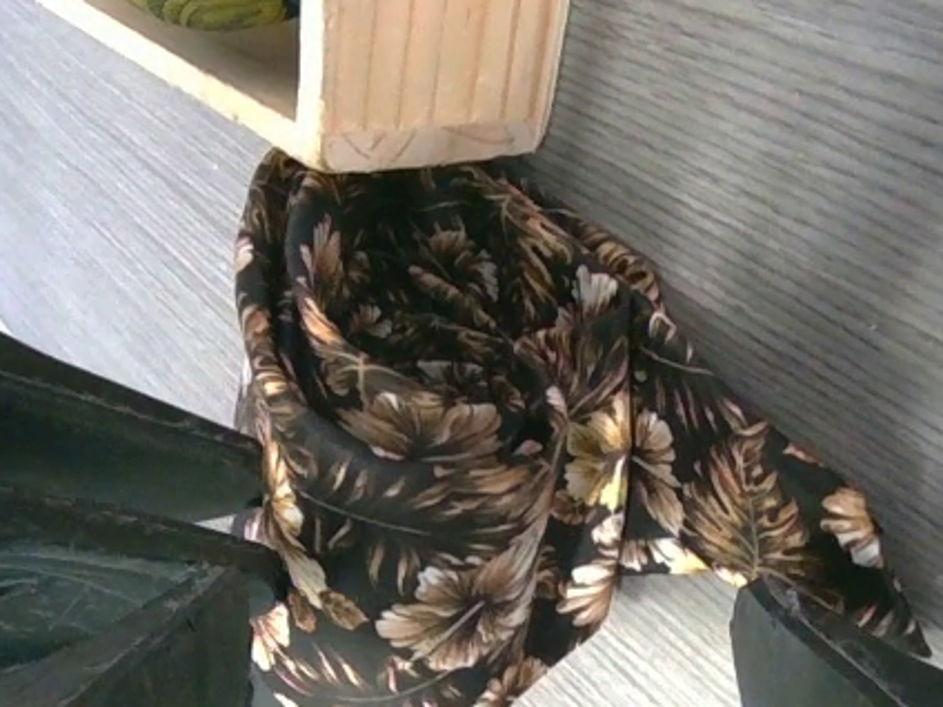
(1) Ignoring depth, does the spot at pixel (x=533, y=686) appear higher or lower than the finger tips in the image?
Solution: lower
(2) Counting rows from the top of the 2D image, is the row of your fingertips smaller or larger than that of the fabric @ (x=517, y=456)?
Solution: larger
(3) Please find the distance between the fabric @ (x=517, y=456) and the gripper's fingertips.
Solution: 2.2 centimetres
